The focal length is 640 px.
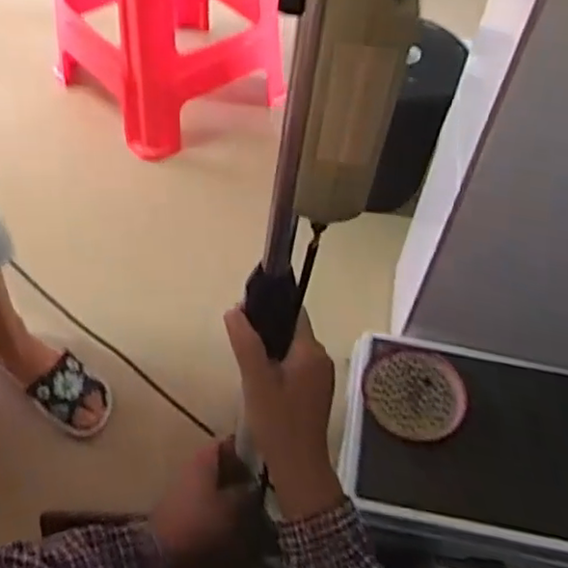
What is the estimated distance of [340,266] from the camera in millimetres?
1172

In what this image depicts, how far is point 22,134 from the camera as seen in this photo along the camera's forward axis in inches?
78.81

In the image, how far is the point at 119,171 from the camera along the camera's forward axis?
6.663 ft

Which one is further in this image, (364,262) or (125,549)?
(364,262)

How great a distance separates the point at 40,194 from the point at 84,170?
176mm

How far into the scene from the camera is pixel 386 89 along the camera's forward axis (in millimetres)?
276

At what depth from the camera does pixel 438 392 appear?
35.80 inches

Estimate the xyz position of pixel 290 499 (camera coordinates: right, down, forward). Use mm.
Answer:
(4, 140, 421)

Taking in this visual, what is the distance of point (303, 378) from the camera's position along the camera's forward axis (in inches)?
17.46

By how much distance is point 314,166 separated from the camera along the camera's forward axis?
310 mm

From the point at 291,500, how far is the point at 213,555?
0.673ft

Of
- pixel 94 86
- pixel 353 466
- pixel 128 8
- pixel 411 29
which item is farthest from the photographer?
pixel 94 86

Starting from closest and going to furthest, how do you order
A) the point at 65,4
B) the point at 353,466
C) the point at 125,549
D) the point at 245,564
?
the point at 125,549, the point at 245,564, the point at 353,466, the point at 65,4

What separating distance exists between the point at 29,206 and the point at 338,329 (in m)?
1.351

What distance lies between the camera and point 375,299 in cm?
114.9

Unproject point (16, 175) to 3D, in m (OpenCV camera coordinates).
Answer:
(-0.863, -0.352, 2.054)

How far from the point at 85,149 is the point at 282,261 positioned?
69.52 inches

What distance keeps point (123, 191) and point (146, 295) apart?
14.02 inches

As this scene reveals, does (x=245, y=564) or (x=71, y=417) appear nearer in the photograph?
(x=245, y=564)

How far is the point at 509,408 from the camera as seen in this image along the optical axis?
976 millimetres

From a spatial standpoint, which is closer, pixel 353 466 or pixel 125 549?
pixel 125 549

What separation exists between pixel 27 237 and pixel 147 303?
1.482 ft

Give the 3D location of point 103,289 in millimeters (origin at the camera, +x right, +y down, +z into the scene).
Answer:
(-612, 19, 2170)
